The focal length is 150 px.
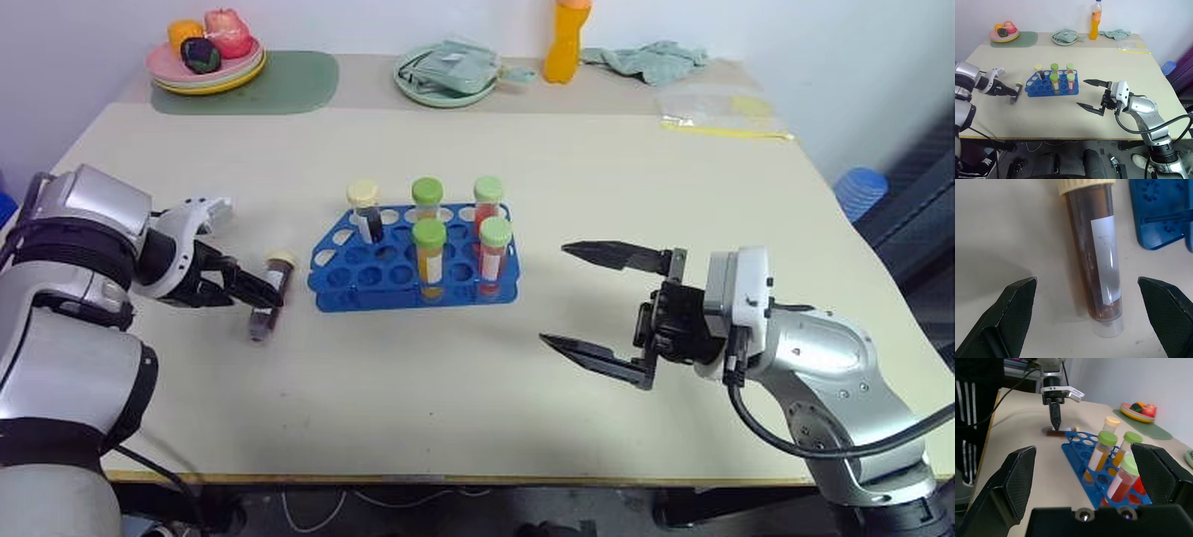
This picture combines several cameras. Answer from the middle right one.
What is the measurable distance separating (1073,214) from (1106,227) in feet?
0.073

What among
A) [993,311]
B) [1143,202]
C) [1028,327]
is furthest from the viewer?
[1143,202]

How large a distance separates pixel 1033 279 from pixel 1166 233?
120mm

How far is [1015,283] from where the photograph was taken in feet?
0.269

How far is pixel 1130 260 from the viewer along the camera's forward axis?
13.7 centimetres

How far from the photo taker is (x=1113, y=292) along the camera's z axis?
10.8 centimetres

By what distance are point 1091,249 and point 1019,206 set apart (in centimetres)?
5.4

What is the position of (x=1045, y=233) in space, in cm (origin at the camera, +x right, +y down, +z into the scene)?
(-2.1, -2.5, 10.4)

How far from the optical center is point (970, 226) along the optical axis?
3.47 inches

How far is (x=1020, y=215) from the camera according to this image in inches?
3.77

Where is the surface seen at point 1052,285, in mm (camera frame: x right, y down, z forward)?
(-18, 13, 117)

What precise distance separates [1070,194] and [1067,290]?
0.236 ft

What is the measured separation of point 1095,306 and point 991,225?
0.298 feet

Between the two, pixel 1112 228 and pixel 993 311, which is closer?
pixel 993 311

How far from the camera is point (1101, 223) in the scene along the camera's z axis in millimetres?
89

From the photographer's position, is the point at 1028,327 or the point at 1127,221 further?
the point at 1127,221

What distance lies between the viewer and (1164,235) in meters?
0.130

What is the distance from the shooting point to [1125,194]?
118mm

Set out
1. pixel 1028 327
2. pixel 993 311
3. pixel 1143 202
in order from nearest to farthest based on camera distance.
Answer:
pixel 993 311 < pixel 1028 327 < pixel 1143 202

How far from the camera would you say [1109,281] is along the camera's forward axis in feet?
0.340

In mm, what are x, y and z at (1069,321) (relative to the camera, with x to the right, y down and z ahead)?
(-4, 47, 131)

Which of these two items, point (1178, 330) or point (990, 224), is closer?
point (1178, 330)

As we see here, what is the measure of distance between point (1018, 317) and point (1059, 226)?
6.6cm
